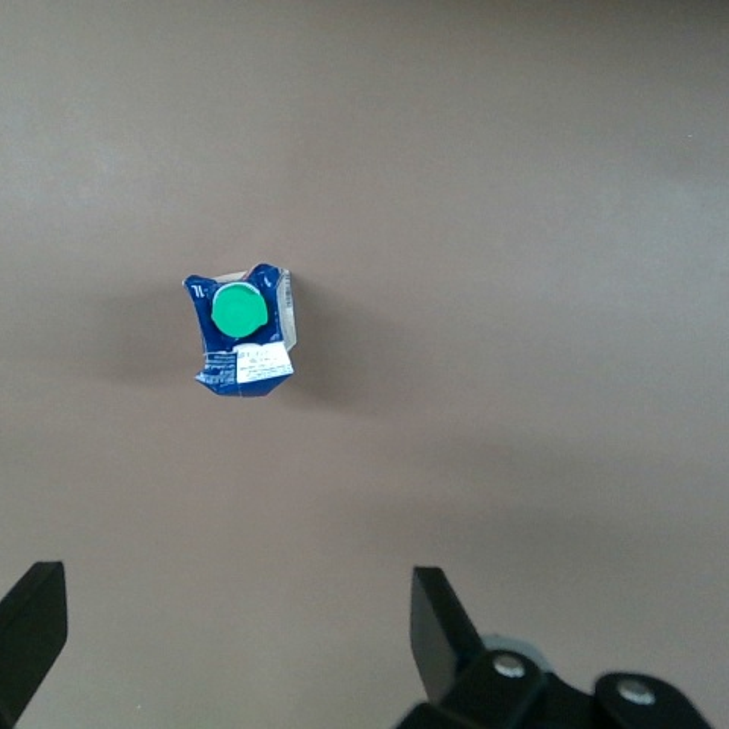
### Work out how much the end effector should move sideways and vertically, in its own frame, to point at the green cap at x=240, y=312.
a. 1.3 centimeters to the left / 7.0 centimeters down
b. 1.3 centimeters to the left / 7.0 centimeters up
b. 1.3 centimeters to the left / 7.0 centimeters up

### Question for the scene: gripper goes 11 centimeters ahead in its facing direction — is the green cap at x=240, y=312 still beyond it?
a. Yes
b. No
a. Yes

